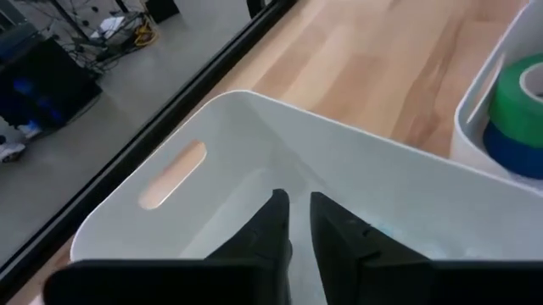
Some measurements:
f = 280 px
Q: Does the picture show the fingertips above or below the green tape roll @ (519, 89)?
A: Below
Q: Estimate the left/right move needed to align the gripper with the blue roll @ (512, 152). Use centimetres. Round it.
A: 15 cm right
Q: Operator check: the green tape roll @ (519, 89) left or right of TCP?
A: Right
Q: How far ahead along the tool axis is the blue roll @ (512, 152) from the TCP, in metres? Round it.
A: About 0.07 m
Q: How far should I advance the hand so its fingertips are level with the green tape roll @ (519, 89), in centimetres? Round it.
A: About 7 cm
